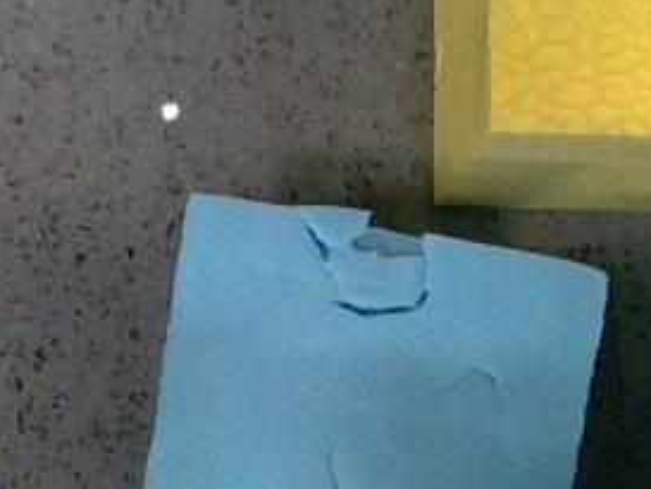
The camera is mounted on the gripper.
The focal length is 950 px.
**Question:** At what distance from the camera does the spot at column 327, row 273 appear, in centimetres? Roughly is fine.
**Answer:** Around 13 centimetres

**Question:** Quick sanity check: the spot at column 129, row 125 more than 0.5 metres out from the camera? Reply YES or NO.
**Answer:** NO

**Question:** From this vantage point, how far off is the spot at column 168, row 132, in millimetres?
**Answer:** Around 190 millimetres

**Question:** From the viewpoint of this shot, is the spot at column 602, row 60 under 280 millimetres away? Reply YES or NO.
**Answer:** YES

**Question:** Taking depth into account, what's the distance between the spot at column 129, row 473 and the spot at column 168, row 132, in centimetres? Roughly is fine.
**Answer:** Around 7 centimetres

